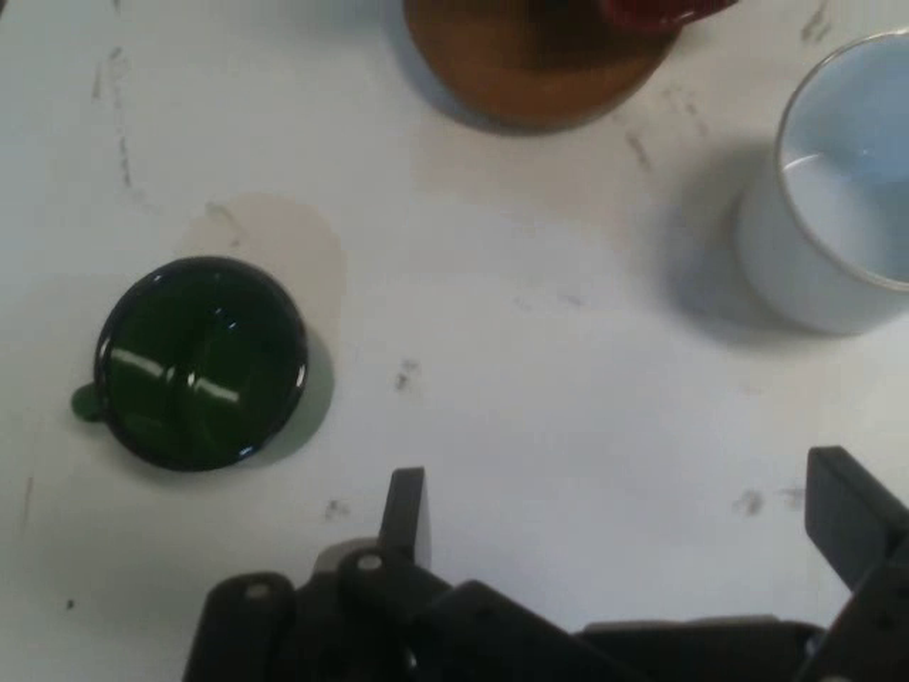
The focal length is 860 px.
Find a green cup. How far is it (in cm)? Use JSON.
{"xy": [199, 363], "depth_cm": 40.3}
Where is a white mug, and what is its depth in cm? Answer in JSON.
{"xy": [838, 199], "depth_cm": 39.4}
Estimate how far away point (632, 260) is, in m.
0.410
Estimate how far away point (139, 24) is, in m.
0.459
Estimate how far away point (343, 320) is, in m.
0.414
